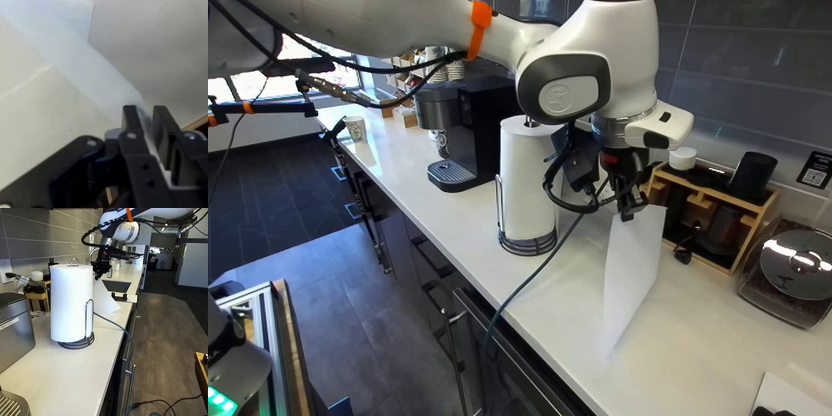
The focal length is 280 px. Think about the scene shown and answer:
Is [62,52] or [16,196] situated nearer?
[16,196]

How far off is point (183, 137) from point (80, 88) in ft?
0.959

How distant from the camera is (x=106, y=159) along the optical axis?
0.396 ft

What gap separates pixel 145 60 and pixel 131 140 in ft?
0.938

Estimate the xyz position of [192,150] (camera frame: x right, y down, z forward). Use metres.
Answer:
(0.037, 0.019, 0.120)

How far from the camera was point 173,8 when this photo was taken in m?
0.356

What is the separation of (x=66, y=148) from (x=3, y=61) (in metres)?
0.287

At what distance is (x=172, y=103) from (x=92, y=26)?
18.9 cm

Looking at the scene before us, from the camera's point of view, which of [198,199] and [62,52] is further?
[62,52]

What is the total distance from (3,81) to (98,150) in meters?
0.303

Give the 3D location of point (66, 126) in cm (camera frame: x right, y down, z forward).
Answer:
(-6.0, 3.7, 45.4)

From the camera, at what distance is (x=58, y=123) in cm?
44.8

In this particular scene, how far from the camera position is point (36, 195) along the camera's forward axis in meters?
0.090

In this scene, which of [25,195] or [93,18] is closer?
[25,195]

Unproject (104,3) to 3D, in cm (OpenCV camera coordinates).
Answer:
(0.0, -12.4, 34.0)

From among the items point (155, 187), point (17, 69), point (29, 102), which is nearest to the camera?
point (155, 187)

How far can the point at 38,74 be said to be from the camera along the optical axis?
0.387 m

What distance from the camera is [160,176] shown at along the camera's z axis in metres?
0.095

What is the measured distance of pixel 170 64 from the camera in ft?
1.340

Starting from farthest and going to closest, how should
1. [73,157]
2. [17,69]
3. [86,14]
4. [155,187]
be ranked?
[17,69] → [86,14] → [73,157] → [155,187]

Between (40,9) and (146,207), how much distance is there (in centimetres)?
30.6

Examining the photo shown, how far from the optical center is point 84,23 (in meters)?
0.352

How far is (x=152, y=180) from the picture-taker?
3.63 inches
